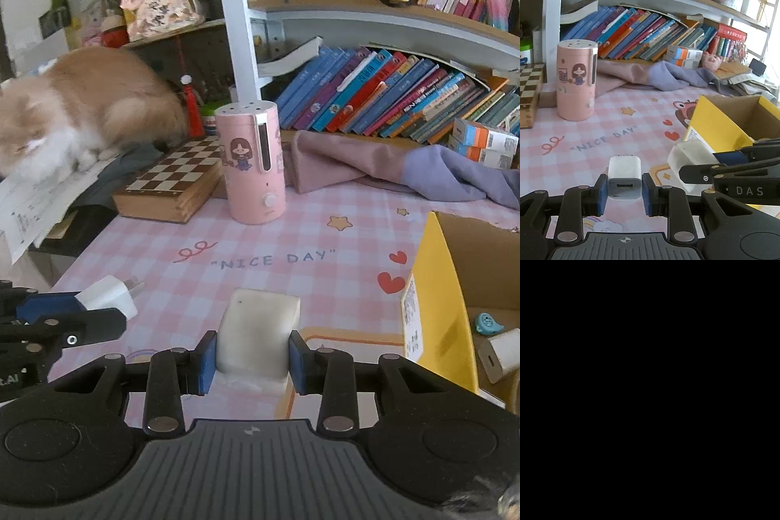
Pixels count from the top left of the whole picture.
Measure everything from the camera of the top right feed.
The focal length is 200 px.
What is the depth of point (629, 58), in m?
0.703
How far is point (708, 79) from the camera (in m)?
0.706
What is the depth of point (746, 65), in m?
0.786
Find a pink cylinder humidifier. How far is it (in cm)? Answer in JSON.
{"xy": [576, 81], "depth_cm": 37.5}
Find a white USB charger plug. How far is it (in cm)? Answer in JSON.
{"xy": [625, 177], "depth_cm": 13.7}
